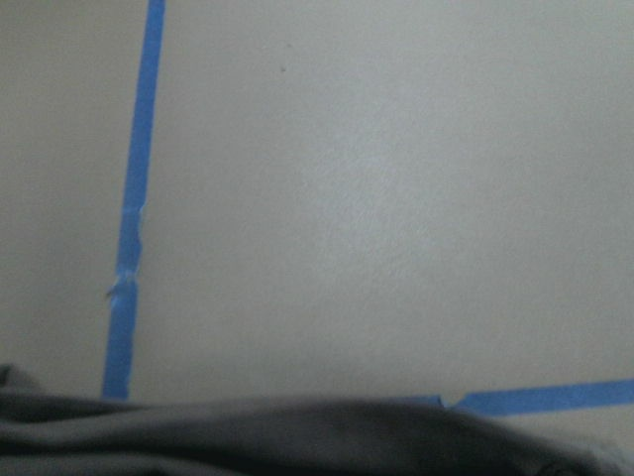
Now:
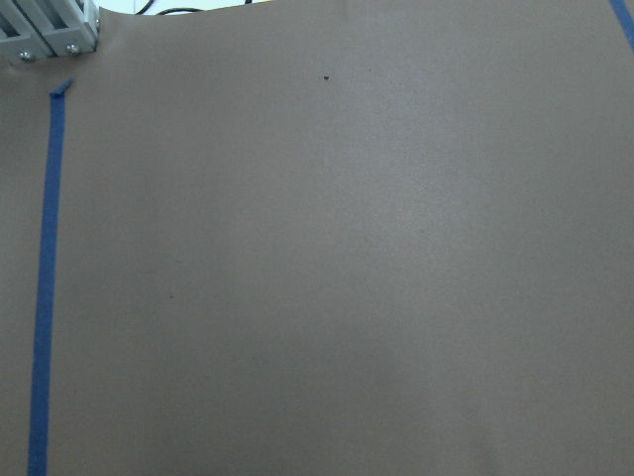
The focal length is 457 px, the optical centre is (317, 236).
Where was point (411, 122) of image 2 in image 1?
out of view
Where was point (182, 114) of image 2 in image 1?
out of view
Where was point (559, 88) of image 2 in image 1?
out of view
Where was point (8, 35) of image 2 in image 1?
out of view
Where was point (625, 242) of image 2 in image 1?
out of view
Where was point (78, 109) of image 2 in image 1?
out of view
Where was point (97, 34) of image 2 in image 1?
out of view
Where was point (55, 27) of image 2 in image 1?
out of view
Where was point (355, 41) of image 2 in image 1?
out of view
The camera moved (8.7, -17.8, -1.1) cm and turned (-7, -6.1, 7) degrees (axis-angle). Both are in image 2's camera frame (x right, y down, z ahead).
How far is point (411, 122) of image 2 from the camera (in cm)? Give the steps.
Same point in image 1: out of view, so can't triangulate
Estimated depth ≈ 30.5 cm
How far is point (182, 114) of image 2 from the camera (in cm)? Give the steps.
Same point in image 1: out of view, so can't triangulate
Estimated depth ≈ 31.6 cm
